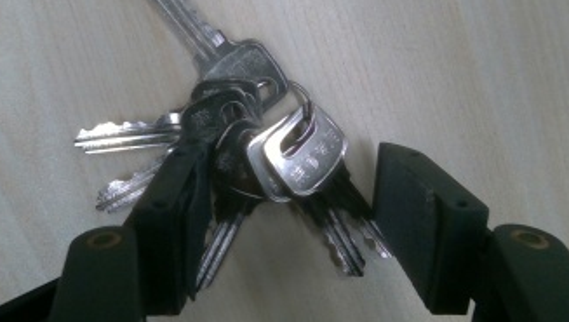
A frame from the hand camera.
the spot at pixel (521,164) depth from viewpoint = 11.5 centimetres
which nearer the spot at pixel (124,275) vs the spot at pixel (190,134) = the spot at pixel (124,275)
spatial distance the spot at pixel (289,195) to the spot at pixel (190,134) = 3.1 centimetres
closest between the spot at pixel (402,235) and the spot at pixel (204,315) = the spot at pixel (402,235)
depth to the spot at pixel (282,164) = 10.2 centimetres
